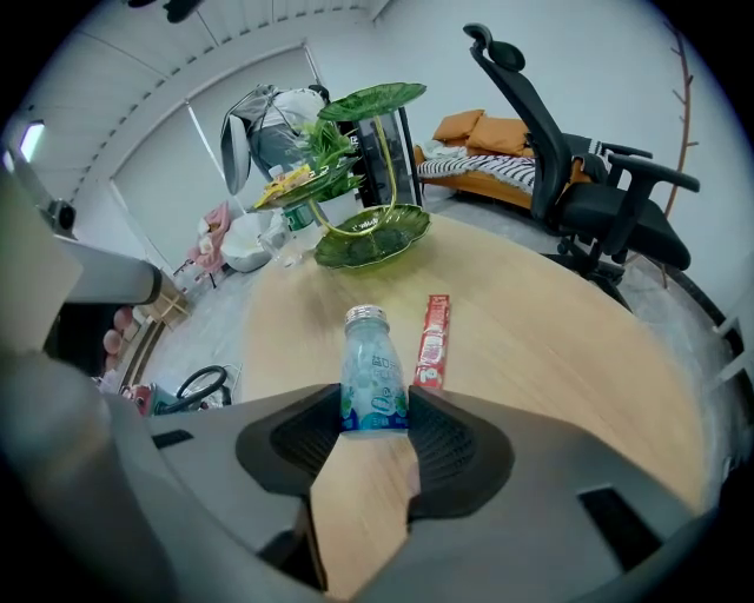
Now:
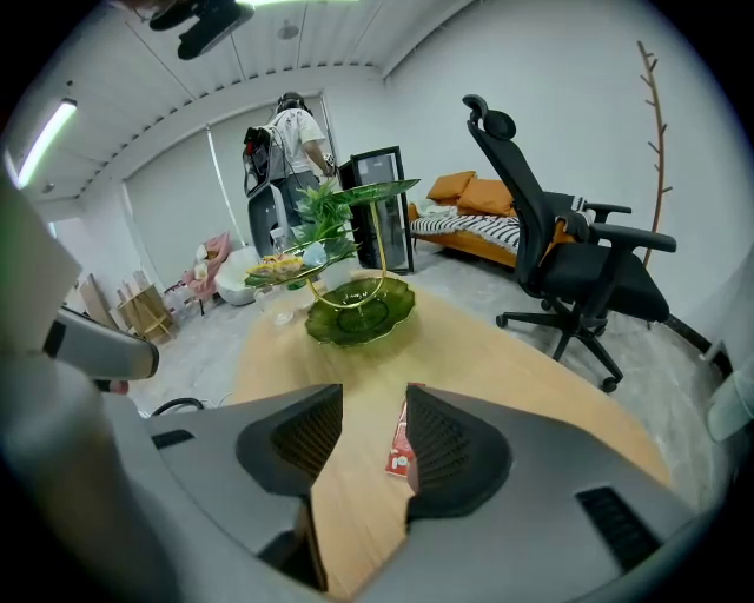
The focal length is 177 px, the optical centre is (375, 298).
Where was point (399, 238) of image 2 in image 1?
[406, 184]
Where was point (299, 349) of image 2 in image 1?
[311, 284]
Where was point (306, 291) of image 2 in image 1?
[313, 228]
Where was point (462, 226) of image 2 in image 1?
[473, 166]
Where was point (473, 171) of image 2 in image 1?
[481, 109]
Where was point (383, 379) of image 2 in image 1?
[401, 295]
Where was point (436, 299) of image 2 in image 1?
[451, 223]
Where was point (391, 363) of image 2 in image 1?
[409, 280]
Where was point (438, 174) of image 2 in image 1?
[444, 115]
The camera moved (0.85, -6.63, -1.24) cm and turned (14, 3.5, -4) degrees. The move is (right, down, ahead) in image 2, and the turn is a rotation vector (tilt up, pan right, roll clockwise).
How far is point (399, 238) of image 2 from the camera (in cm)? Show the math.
Match in image 1: (406, 184)
Lens distortion: too large to triangulate
Depth by eye: about 153.1 cm
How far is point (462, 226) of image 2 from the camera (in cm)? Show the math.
Match in image 1: (473, 166)
Lens distortion: too large to triangulate
Depth by eye: about 132.2 cm
